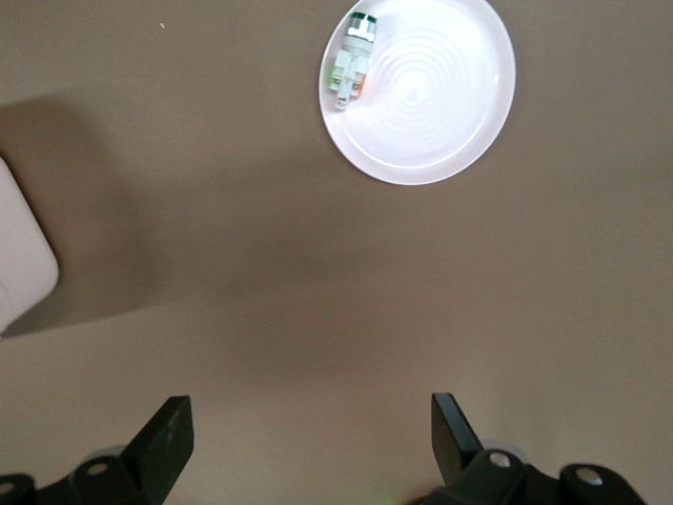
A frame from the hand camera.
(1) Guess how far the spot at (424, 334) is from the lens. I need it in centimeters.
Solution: 49.9 centimeters
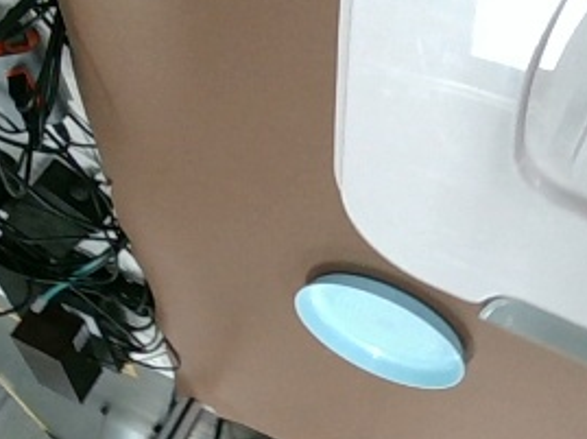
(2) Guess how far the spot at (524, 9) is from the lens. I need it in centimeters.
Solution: 26.8 centimeters
